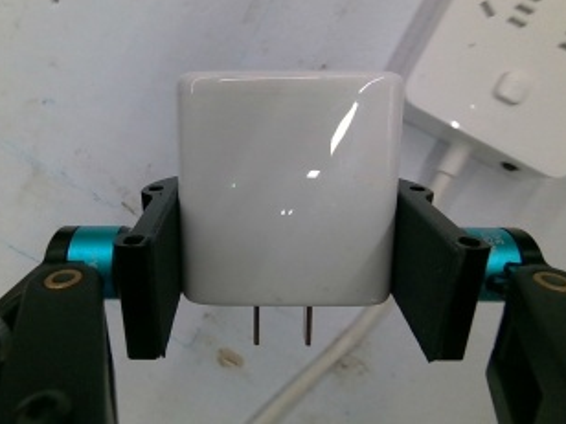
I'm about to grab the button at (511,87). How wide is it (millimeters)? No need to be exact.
14 millimeters
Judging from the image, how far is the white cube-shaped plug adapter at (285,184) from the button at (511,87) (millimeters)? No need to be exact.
152 millimeters
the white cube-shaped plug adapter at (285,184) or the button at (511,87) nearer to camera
the white cube-shaped plug adapter
